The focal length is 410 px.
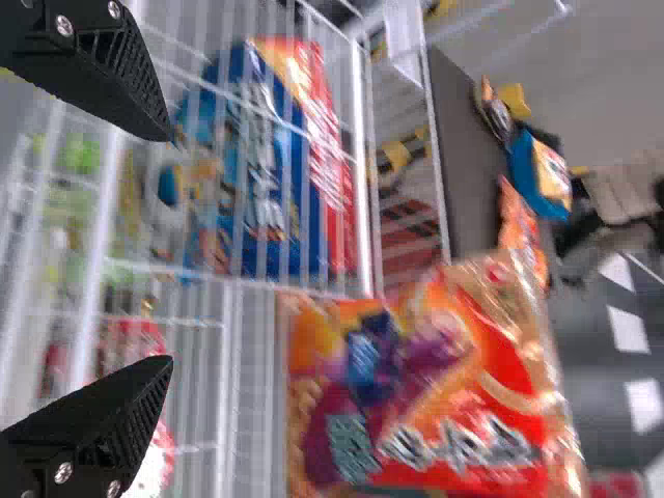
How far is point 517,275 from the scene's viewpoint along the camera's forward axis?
282 mm

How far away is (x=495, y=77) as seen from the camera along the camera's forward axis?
1.534 metres

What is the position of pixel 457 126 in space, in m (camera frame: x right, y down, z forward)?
(0.332, -0.333, 1.125)

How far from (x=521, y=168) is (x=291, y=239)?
1110 millimetres

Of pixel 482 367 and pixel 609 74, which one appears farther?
pixel 609 74

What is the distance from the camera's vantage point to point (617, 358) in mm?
4475

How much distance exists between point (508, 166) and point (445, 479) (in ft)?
4.085

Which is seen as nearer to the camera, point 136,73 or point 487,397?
point 136,73

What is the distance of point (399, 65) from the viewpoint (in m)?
1.486

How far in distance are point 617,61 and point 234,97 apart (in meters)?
1.411

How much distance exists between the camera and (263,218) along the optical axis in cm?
41.5

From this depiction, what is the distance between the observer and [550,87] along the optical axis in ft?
4.813

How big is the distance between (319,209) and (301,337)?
0.519 feet

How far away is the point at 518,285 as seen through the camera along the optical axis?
27.8 centimetres

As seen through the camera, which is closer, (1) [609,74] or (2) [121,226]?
(2) [121,226]

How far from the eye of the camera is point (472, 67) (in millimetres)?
1579

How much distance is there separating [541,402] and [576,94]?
5.064 ft

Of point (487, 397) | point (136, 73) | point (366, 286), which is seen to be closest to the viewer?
point (136, 73)

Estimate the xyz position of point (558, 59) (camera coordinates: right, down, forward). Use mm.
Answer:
(769, -650, 1403)

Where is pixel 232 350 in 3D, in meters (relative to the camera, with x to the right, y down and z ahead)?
(-0.155, 0.155, 0.610)

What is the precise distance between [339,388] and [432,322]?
0.078 meters

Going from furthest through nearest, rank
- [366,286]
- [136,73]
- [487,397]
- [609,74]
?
[609,74], [366,286], [487,397], [136,73]

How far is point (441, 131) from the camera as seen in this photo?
105.5cm
